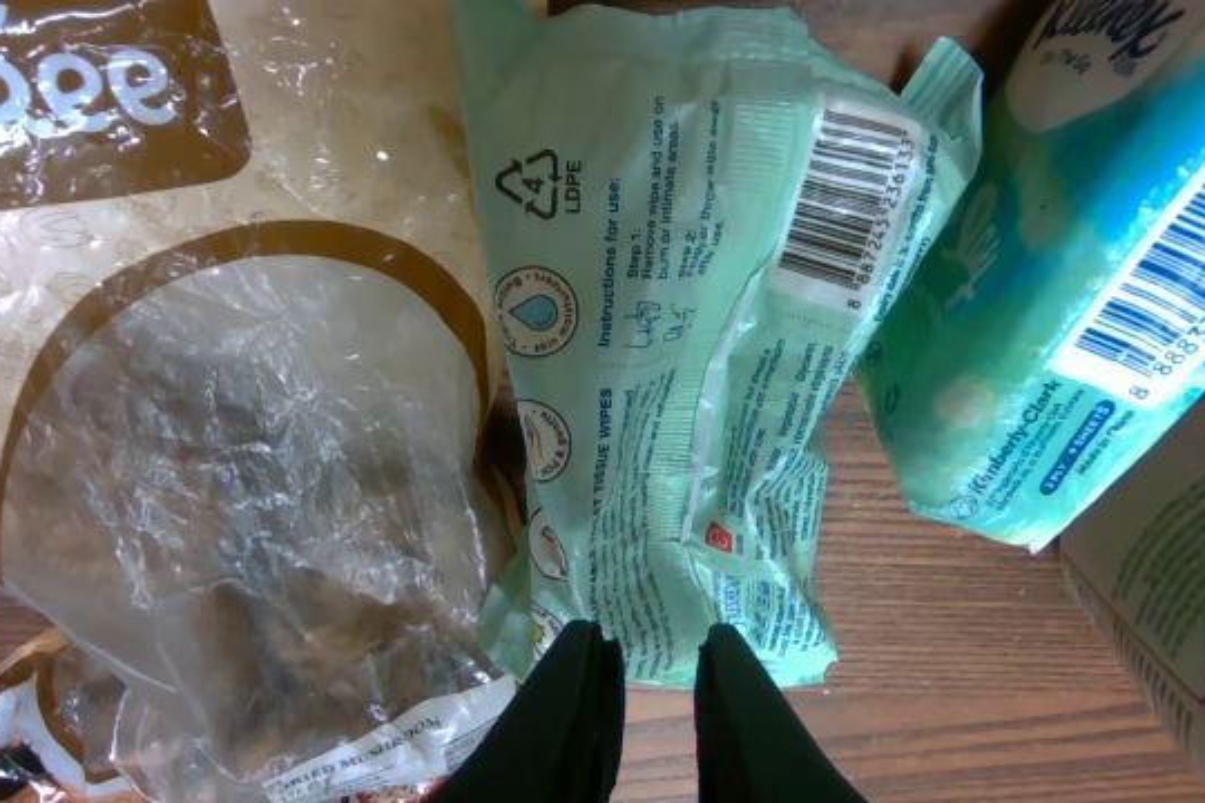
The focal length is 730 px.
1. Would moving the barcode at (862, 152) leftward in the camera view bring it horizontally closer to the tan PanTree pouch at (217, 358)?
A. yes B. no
A
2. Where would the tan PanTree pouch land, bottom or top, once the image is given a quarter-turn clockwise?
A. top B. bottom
A
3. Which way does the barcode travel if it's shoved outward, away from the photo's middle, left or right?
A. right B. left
A
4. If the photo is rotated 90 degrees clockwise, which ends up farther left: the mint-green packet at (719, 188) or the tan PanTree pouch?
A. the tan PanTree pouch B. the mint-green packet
A
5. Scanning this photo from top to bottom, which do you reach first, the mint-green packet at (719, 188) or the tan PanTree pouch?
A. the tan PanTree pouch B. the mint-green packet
B
